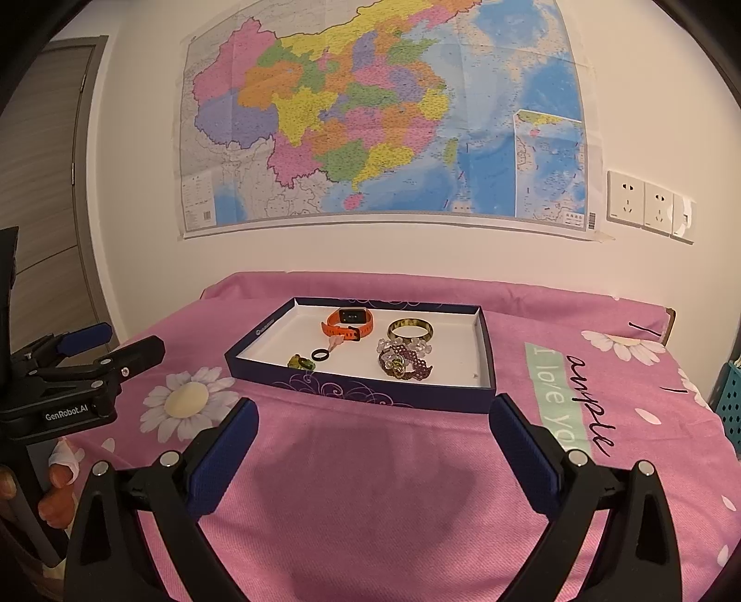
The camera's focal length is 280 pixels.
### Let's figure out how wide the orange watch is. Measure in millimeters.
73

### Of the two, the orange watch and the shallow dark blue box, which is closest to the camera?
shallow dark blue box

### Checking: how far is the map from my camera right now? Measure in millimeters.
382

